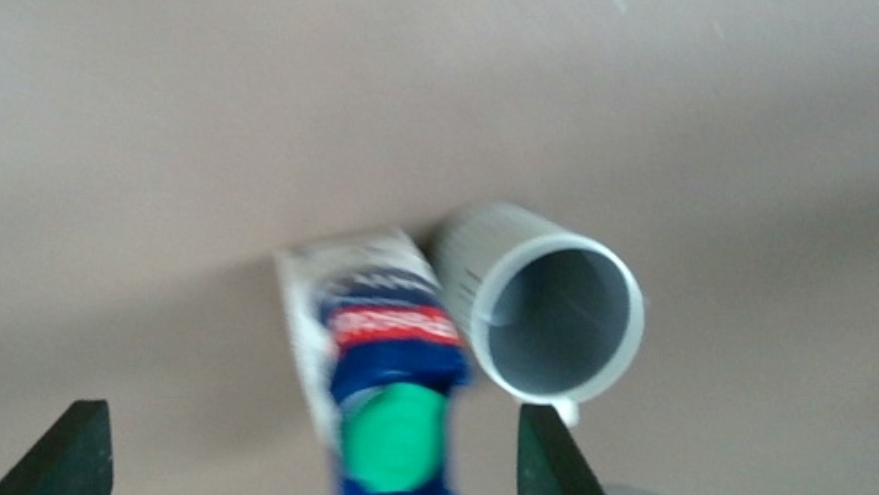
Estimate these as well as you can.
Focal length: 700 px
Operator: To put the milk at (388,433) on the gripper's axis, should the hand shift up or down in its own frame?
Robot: down
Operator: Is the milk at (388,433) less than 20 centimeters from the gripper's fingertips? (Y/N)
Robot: Y
